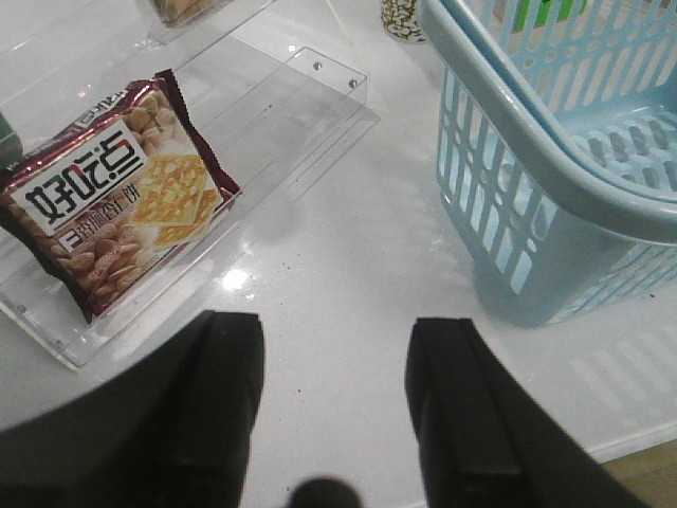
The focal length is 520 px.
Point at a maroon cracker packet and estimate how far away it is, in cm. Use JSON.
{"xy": [128, 185], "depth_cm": 34.8}
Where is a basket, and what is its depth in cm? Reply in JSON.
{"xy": [557, 158], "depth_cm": 22.9}
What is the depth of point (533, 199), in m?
0.288
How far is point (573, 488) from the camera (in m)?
0.067
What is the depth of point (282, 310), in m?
0.390
